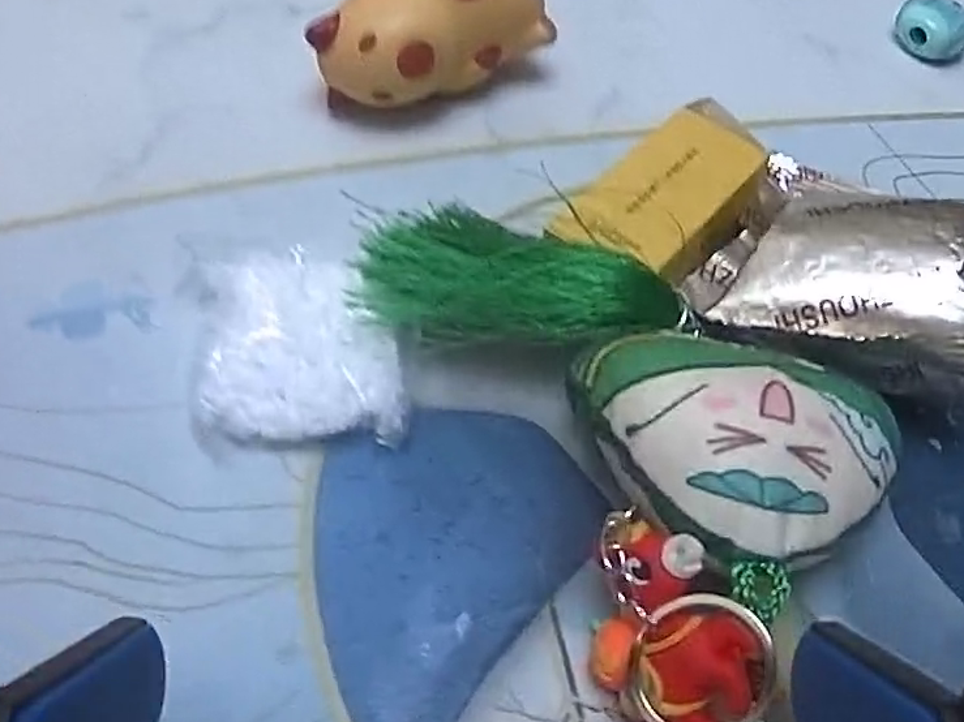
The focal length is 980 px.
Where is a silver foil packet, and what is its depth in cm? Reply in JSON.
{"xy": [872, 297], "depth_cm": 22.4}
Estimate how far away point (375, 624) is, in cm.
20.4
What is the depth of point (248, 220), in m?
0.266
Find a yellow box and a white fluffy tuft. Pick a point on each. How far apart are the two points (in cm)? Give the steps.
Yellow box: pixel (663, 187), depth: about 24.3 cm
White fluffy tuft: pixel (298, 362), depth: about 22.2 cm
Offset across the image: about 10.0 cm
Depth offset = 24.3 - 22.2 = 2.1 cm
Straight-line distance = sqrt(offset across the image^2 + depth offset^2) = sqrt(10.0^2 + 2.1^2) = 10.2 cm
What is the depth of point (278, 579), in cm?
20.7
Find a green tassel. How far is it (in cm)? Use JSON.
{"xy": [506, 291], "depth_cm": 22.3}
